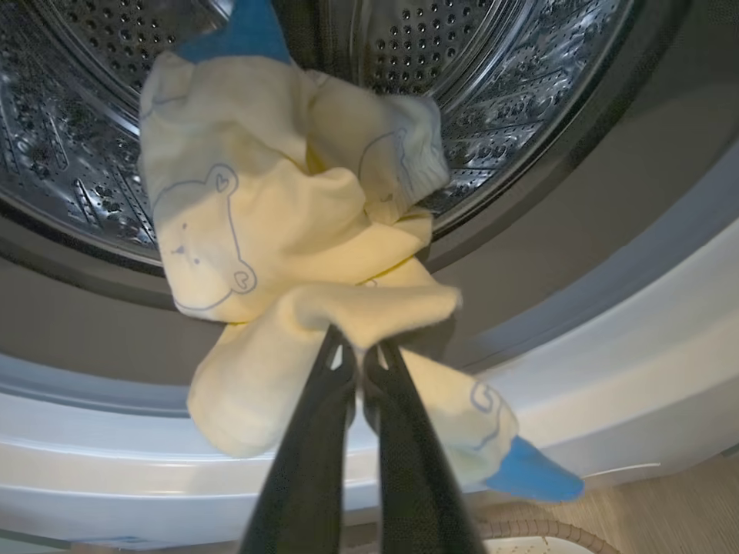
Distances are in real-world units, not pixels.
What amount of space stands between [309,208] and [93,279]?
13.4cm

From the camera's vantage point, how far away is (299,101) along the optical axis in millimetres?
155

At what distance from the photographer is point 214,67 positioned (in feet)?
0.485

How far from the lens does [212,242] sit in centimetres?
15.8

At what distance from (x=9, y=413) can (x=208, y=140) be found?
16.3cm

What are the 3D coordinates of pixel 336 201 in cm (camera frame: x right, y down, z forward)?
(-1.3, -3.0, 15.0)

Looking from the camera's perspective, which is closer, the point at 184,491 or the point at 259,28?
the point at 259,28

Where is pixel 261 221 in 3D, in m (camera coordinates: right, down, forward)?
(-0.044, -0.022, 0.150)

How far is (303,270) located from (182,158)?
0.243ft

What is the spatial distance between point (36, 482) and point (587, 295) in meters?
0.294

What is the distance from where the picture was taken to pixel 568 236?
136 mm

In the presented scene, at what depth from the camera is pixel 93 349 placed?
0.543ft

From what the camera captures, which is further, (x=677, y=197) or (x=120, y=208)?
(x=120, y=208)

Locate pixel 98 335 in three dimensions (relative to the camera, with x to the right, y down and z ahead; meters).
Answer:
(-0.128, 0.028, 0.172)

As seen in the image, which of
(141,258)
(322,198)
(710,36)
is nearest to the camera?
(710,36)

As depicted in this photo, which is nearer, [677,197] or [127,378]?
[677,197]

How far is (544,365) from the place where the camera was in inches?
6.95

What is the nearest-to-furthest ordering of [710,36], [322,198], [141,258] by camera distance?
[710,36]
[322,198]
[141,258]

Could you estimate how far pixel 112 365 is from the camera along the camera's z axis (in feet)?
0.541

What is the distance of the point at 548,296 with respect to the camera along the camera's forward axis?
0.136 meters

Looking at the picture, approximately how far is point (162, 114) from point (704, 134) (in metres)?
0.194

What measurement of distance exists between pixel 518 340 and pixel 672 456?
23.5cm

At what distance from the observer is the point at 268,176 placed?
14.9cm
